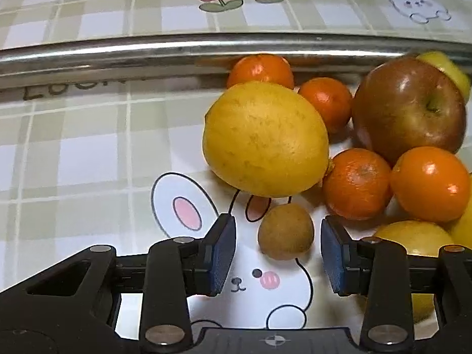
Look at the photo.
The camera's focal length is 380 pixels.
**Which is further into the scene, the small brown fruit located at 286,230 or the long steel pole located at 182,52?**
long steel pole

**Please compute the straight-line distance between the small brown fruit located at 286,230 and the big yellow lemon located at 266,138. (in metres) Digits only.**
0.041

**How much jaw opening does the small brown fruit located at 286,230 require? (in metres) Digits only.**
0.026

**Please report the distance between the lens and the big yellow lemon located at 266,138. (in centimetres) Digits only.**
16.6

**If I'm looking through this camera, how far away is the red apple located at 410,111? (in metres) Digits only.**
0.180

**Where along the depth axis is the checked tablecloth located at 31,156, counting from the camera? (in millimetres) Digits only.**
186

